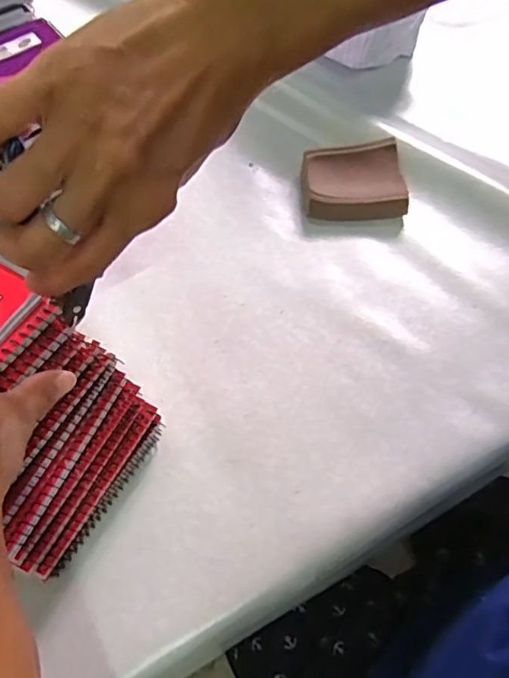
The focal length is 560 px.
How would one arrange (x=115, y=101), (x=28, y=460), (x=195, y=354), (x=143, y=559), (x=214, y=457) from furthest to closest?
(x=195, y=354) → (x=214, y=457) → (x=143, y=559) → (x=28, y=460) → (x=115, y=101)

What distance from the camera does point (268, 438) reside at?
0.419 metres

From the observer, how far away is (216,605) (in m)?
0.353

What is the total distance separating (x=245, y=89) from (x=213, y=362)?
25.6 cm

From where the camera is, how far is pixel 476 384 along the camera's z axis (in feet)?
1.460

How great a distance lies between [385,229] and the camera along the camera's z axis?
0.535 m

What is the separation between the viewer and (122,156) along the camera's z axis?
0.216 meters

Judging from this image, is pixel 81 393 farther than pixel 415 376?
No

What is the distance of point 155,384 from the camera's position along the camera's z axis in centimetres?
44.2

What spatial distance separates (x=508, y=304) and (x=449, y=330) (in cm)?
5.9

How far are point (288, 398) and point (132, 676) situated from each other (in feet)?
0.718

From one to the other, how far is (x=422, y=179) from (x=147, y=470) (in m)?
0.375

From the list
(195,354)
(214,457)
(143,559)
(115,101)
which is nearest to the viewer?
(115,101)

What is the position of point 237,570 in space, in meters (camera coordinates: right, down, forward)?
(-0.012, 0.154, 0.365)

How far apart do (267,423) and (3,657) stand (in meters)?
0.262

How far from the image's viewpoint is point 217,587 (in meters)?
0.357

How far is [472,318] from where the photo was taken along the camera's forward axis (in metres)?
0.480

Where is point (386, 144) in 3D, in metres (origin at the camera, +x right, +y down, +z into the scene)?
(0.125, -0.185, 0.568)

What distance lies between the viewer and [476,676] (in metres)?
0.348

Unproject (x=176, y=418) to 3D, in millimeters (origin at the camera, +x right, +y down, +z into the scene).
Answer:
(-60, 62, 427)

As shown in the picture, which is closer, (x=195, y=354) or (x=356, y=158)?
(x=195, y=354)

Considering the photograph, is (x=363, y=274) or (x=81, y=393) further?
(x=363, y=274)

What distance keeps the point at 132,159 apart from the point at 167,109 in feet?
0.075
